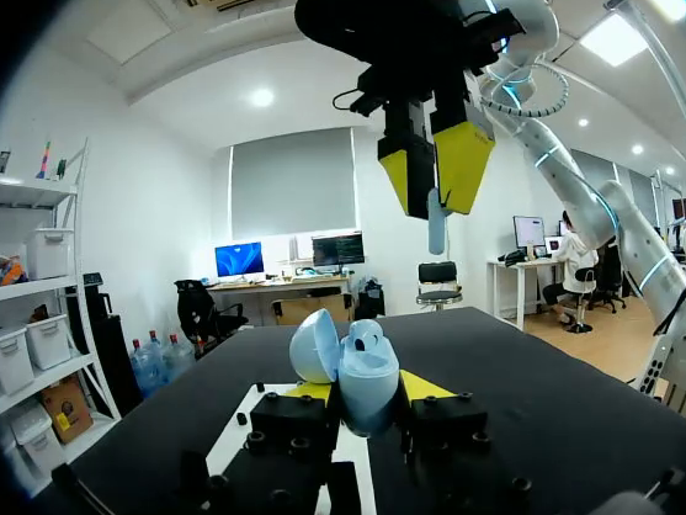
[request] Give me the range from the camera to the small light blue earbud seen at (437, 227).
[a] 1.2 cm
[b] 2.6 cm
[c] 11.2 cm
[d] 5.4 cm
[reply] [c] 11.2 cm
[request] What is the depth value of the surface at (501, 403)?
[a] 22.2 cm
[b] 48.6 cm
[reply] [a] 22.2 cm
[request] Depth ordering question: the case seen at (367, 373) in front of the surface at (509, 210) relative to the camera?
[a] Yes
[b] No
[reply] [a] Yes
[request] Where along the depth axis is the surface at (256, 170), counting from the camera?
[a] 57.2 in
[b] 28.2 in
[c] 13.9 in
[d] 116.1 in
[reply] [d] 116.1 in
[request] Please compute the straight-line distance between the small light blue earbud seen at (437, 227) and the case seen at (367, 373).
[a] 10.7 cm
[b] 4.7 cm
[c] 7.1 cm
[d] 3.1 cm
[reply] [c] 7.1 cm
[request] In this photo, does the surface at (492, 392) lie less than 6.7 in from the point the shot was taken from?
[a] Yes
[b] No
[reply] [b] No
